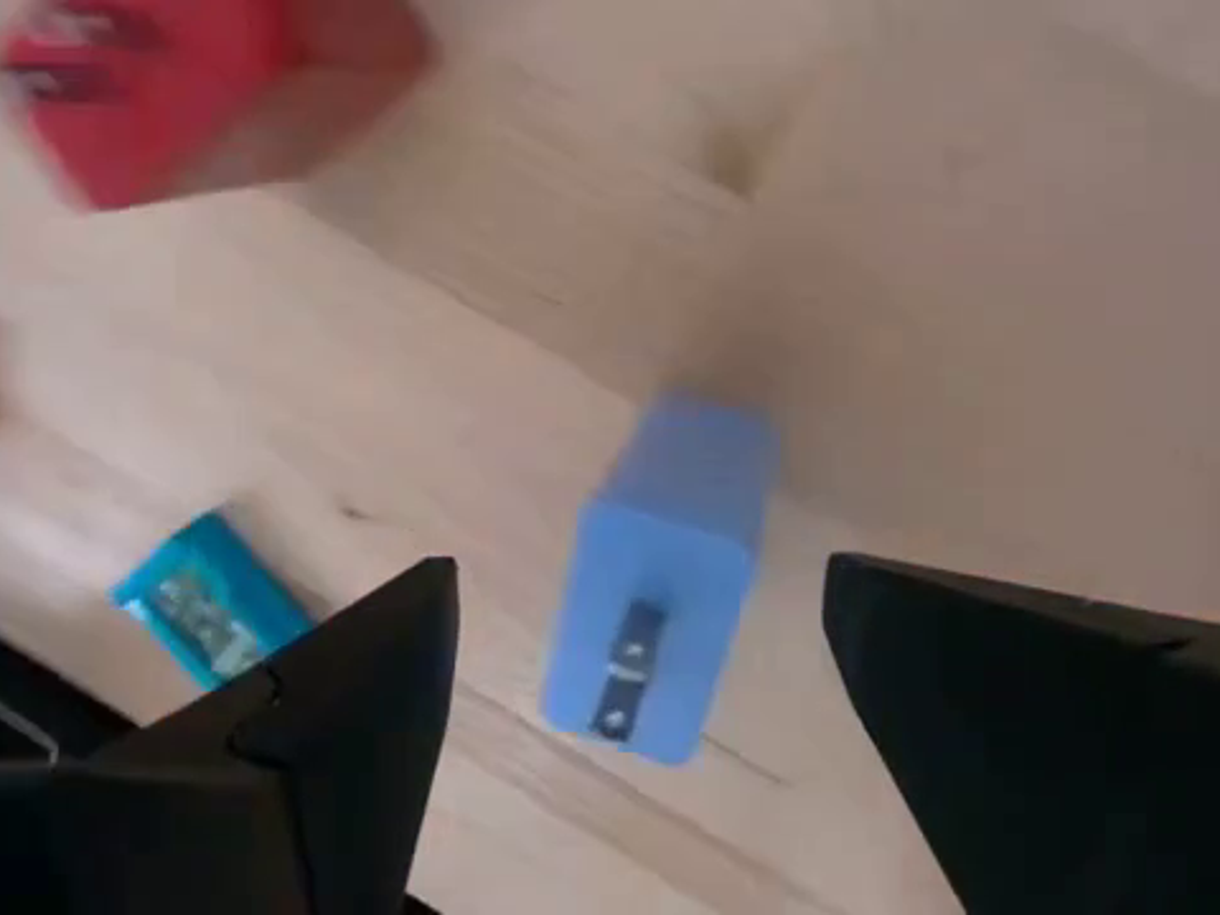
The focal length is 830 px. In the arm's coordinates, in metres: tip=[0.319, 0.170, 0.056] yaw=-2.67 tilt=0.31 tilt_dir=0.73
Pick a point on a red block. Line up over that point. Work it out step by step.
Red block: at (181, 92)
Spot straight below the gripper: (677, 541)
Offset right in the image ≈ -0.074 m
Offset up in the image ≈ 0.060 m
Image right, in the arm's axes = (cos(yaw), sin(yaw)) = (cos(-2.67), sin(-2.67)) = (-0.891, -0.454)
Image up, in the arm's axes = (-sin(yaw), cos(yaw)) = (0.454, -0.891)
Move = offset right × image right + offset up × image up = -0.074 × (-0.891, -0.454) + 0.060 × (0.454, -0.891) = (0.093, -0.020) m
Goal = tip + move = (0.319, 0.170) + (0.093, -0.020) = (0.412, 0.150) m
Distance to move = √(0.093² + (-0.020)²) = 0.095 m
Lined up to begin with (within 0.02 m)? 0.095 ≥ 0.02, so no
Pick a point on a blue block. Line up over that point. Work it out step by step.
Blue block: at (651, 611)
Spot straight below the gripper: (677, 541)
Offset right in the image ≈ -0.003 m
Offset up in the image ≈ -0.012 m
Image right, in the arm's axes = (cos(yaw), sin(yaw)) = (cos(-2.67), sin(-2.67)) = (-0.891, -0.454)
Image up, in the arm's axes = (-sin(yaw), cos(yaw)) = (0.454, -0.891)
Move = offset right × image right + offset up × image up = -0.003 × (-0.891, -0.454) + (-0.012) × (0.454, -0.891) = (-0.003, 0.012) m
Goal = tip + move = (0.319, 0.170) + (-0.003, 0.012) = (0.316, 0.182) m
Distance to move = √((-0.003)² + 0.012²) = 0.012 m
Lined up to begin with (within 0.02 m)? 0.012 < 0.02, so yes
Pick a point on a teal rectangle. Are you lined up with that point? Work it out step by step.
Teal rectangle: at (212, 598)
Spot straight below the gripper: (677, 541)
Offset right in the image ≈ -0.127 m
Offset up in the image ≈ -0.062 m
Image right, in the arm's axes = (cos(yaw), sin(yaw)) = (cos(-2.67), sin(-2.67)) = (-0.891, -0.454)
Image up, in the arm's axes = (-sin(yaw), cos(yaw)) = (0.454, -0.891)
Move = offset right × image right + offset up × image up = -0.127 × (-0.891, -0.454) + (-0.062) × (0.454, -0.891) = (0.085, 0.113) m
Goal = tip + move = (0.319, 0.170) + (0.085, 0.113) = (0.404, 0.283) m
Distance to move = √(0.085² + 0.113²) = 0.141 m
Lined up (within 0.02 m)? 0.141 ≥ 0.02, so no
